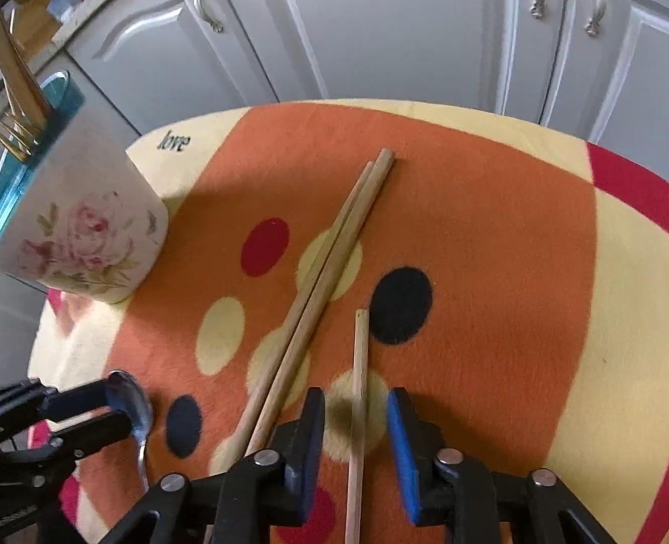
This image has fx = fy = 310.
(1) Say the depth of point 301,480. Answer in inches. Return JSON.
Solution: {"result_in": 2.6}
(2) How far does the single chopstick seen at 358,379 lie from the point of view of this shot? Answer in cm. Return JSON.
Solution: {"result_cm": 12.3}
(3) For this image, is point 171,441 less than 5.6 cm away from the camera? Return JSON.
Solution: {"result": false}
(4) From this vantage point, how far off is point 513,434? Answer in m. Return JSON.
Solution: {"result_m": 0.099}
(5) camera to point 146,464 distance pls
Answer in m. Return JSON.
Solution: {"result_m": 0.131}
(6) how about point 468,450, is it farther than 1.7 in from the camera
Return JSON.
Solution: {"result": true}
